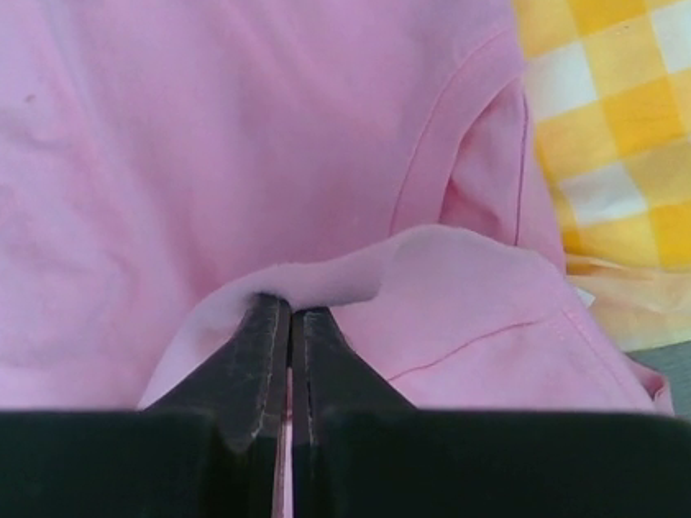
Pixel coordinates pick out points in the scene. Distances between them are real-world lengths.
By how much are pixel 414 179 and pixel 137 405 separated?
166mm

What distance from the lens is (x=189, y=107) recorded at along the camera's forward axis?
27.2 cm

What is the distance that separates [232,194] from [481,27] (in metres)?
0.122

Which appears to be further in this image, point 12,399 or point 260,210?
point 12,399

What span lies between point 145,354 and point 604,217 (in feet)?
0.685

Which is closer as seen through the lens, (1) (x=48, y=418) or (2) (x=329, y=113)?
(1) (x=48, y=418)

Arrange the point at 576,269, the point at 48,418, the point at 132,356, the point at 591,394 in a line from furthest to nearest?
the point at 132,356
the point at 576,269
the point at 591,394
the point at 48,418

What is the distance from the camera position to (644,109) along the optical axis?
0.845ft

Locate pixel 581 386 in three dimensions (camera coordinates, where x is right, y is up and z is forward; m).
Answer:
(0.084, -0.045, 0.236)

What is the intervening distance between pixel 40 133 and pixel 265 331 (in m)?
0.226

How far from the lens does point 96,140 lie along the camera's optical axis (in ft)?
0.923

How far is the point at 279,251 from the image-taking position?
278 mm

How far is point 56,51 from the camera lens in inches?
10.88

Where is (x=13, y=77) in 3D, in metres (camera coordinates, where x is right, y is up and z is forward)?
(-0.153, 0.083, 0.282)

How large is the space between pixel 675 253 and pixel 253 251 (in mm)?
170

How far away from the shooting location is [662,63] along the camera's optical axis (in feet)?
0.831

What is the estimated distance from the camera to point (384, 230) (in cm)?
26.9

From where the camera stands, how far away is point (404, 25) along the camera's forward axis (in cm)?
25.9

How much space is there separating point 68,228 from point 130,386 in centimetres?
8.0

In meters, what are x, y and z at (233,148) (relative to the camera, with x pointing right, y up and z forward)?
(-0.048, 0.048, 0.274)

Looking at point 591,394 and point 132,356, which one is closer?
point 591,394

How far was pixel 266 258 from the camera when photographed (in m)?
0.279

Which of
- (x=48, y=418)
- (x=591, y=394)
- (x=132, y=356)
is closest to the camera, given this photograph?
(x=48, y=418)
